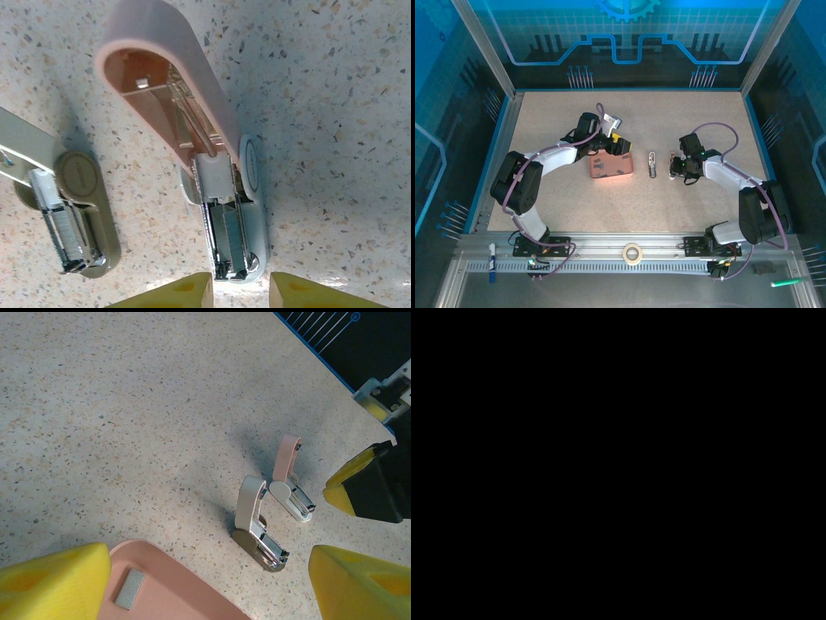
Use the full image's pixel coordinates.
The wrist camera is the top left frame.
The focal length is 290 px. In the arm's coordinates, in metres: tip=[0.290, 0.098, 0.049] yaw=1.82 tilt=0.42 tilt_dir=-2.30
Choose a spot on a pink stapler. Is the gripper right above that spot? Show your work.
Pink stapler: at (176, 110)
Going straight down, the gripper lands at: (255, 255)
Error right in the picture ≈ -0.019 m
Error up in the picture ≈ 0.056 m
Picture right, in the arm's axes = (cos(yaw), sin(yaw)) = (cos(1.82), sin(1.82)) = (-0.247, 0.969)
Picture up, in the arm's axes = (-sin(yaw), cos(yaw)) = (-0.969, -0.247)
Move = error right * picture right + error up * picture up = -0.019 * (-0.247, 0.969) + 0.056 * (-0.969, -0.247) = (-0.050, -0.032) m
New position = tip + move = (0.290, 0.098) + (-0.050, -0.032) = (0.240, 0.066) m
Length of the move = sqrt((-0.050)^2 + (-0.032)^2) = 0.059 m
Lined up (within 0.02 m)? 0.059 >= 0.02, so no
